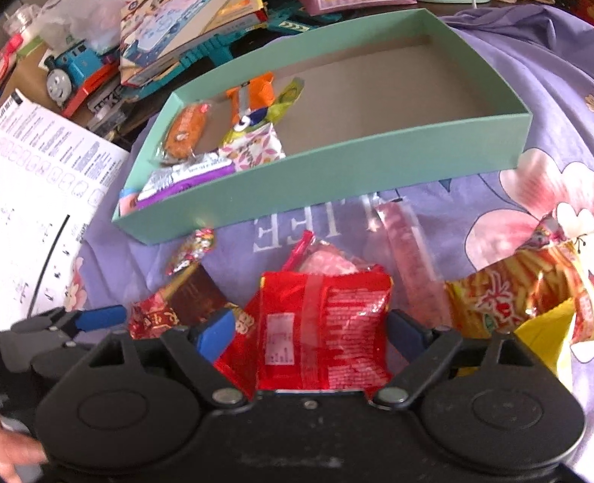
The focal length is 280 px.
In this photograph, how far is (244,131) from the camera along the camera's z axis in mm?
263

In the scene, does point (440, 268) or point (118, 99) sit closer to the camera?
point (440, 268)

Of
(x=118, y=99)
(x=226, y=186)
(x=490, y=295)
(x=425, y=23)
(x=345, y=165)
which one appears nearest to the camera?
(x=490, y=295)

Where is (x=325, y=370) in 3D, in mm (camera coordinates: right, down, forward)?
(14, 63, 127)

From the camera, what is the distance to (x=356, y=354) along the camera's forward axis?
128mm

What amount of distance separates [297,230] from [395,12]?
0.302 metres

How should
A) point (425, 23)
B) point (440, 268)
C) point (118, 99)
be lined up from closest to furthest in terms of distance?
point (440, 268), point (425, 23), point (118, 99)

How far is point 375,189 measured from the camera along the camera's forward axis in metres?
0.208

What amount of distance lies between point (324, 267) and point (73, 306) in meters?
0.398

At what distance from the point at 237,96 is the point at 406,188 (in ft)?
0.805

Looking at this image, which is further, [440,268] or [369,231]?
[369,231]

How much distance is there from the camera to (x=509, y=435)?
0.033 metres

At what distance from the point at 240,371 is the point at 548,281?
0.183 meters

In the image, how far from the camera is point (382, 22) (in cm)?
26.2

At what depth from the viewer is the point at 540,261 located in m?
0.098

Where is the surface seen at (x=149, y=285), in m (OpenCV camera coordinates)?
(-0.152, 0.045, 0.258)

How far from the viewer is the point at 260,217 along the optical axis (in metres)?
0.244

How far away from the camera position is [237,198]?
0.219m

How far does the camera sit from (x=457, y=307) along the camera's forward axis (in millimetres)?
133

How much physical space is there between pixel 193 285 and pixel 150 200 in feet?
0.271

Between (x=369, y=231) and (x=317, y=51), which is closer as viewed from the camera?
(x=369, y=231)

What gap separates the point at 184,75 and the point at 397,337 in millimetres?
622

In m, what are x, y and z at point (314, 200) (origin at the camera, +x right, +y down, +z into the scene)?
(0.014, -0.033, 0.222)
